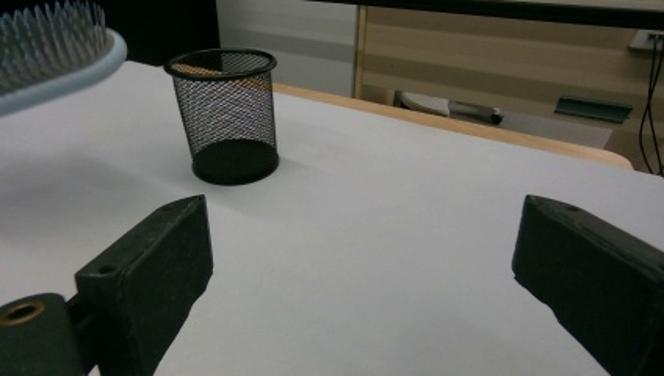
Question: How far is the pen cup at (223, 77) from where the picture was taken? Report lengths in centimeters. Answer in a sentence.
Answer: From the lens, the pen cup at (223, 77) is about 24.7cm away.

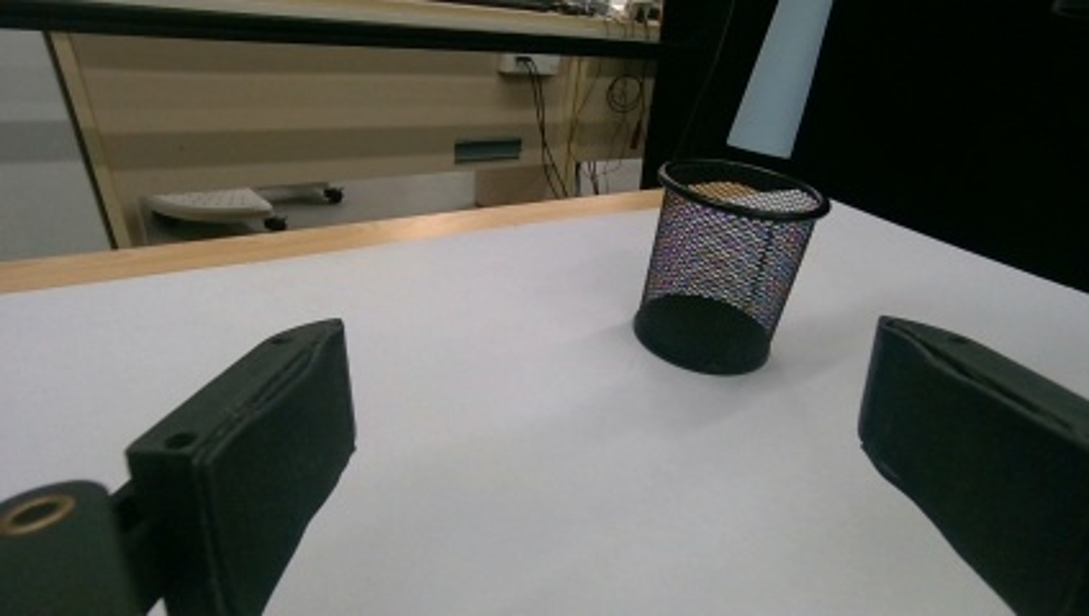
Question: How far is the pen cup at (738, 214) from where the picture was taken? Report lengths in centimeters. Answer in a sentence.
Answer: From the lens, the pen cup at (738, 214) is about 26.4cm away.

